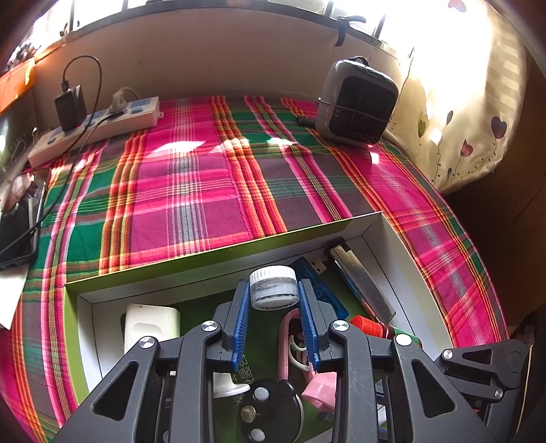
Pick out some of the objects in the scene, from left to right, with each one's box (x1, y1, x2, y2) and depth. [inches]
green cardboard box: [63, 212, 452, 402], 6.3 in
pink plastic object: [278, 308, 300, 380], 4.3 in
pink plastic object: [302, 372, 337, 411], 3.5 in
gray portable speaker: [315, 57, 399, 147], 9.3 in
silver utility knife: [329, 245, 396, 324], 5.9 in

